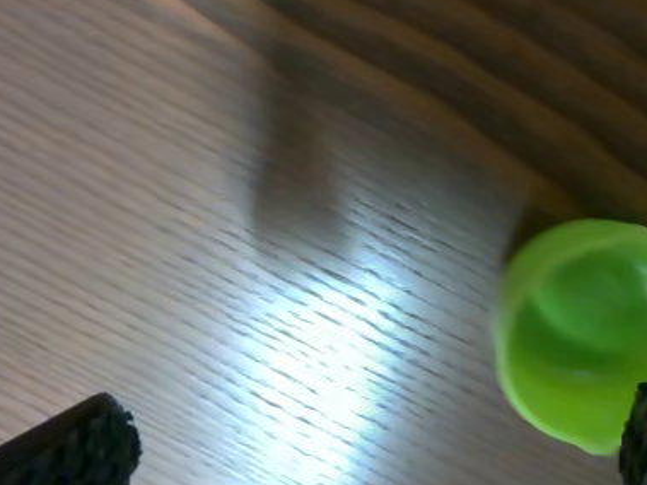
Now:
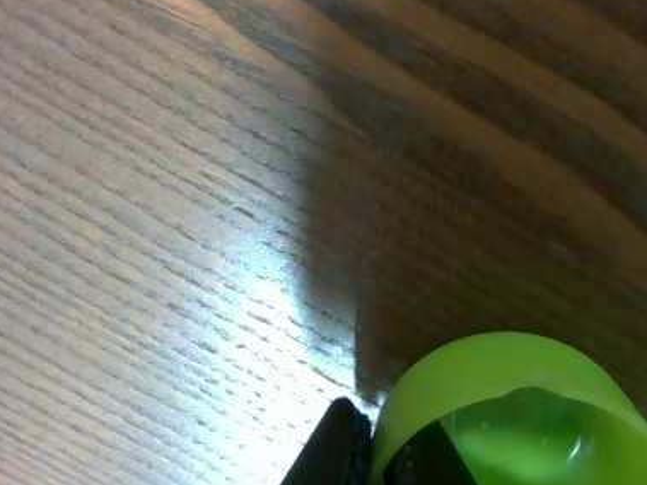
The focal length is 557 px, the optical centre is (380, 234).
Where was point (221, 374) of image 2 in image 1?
[198, 279]
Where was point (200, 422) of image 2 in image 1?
[185, 323]
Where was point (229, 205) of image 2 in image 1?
[201, 146]
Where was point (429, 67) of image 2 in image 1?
[338, 35]
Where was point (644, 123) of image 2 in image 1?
[491, 68]
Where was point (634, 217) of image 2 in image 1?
[492, 137]
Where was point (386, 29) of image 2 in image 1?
[306, 9]
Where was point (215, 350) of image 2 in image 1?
[194, 261]
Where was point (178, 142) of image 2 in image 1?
[162, 99]
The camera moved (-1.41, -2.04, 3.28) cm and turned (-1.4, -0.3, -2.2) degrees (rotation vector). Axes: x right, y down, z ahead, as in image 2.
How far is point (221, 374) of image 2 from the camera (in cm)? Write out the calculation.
In image 1: (198, 279)
Lens distortion: small
Without the rotation = (198, 279) rotated by (1.4, 0.3, 2.2) degrees = (200, 258)
Disparity in y = 258 − 374 = -116 px
Pixels from centre = 258 − 234 = 24 px
Depth = (focal length × move down − pixels from centre × move ahead) / disparity = (557 × (-2.04) − 24 × 3.28) / (-116) = (-1136.28 − 78.72) / (-116) = -1215 / (-116) = 10.5 cm
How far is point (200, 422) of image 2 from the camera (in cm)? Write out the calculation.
In image 1: (185, 323)
Lens distortion: small
Without the rotation = (185, 323) rotated by (1.4, 0.3, 2.2) degrees = (186, 302)
Disparity in y = 302 − 422 = -120 px
Pixels from centre = 302 − 234 = 68 px
Depth = (focal length × move down − pixels from centre × move ahead) / disparity = (557 × (-2.04) − 68 × 3.28) / (-120) = (-1136.28 − 223.04) / (-120) = -1359.32 / (-120) = 11.3 cm
